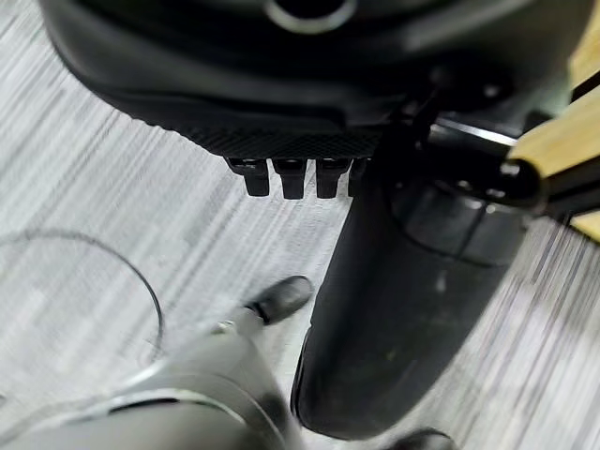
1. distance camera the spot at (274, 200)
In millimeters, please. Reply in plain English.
The distance from the camera to the spot at (274, 200) is 607 mm.
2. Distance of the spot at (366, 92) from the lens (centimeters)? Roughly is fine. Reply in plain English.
From where the picture was taken, the spot at (366, 92) is about 5 cm away.
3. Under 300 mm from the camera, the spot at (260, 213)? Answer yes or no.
No.
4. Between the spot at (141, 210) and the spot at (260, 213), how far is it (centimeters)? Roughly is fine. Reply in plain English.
distance from the spot at (260, 213) to the spot at (141, 210) is roughly 25 cm
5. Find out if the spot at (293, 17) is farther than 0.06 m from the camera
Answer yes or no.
No.
